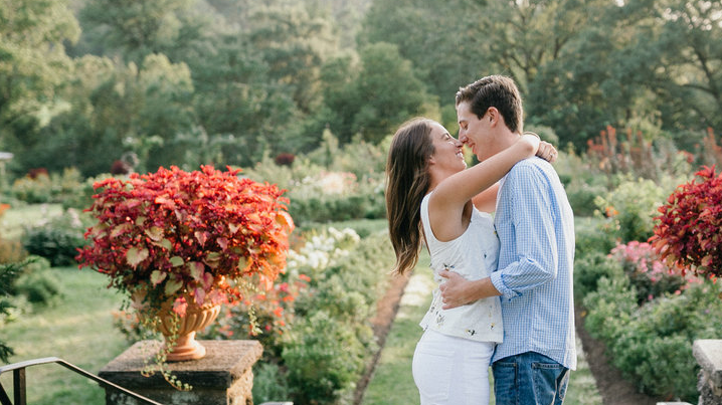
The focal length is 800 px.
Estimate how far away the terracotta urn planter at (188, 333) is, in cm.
360.4
